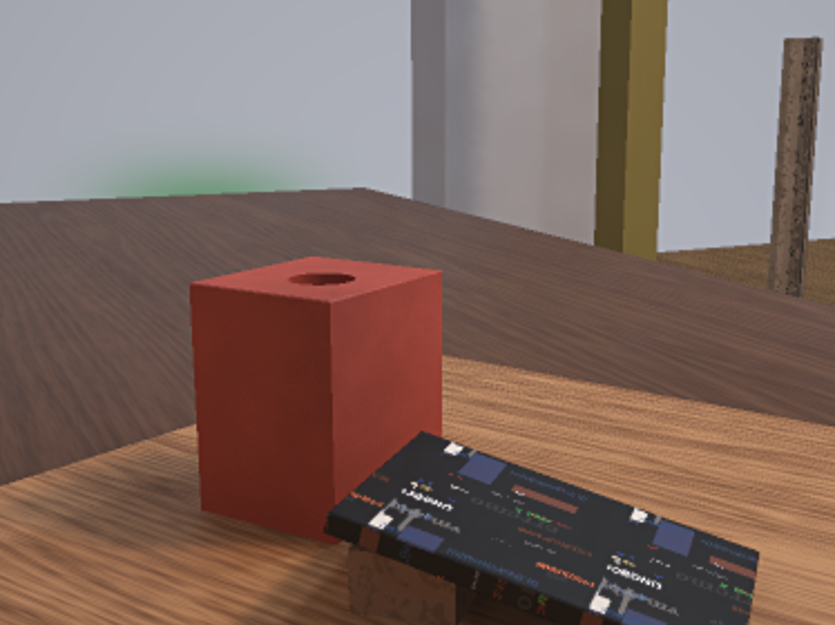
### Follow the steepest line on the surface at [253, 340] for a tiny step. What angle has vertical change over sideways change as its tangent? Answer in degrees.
90°

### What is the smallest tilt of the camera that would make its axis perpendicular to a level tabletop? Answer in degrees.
78°

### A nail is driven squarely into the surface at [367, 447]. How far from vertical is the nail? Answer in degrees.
90°

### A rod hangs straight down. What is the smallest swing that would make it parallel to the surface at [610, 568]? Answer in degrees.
76°

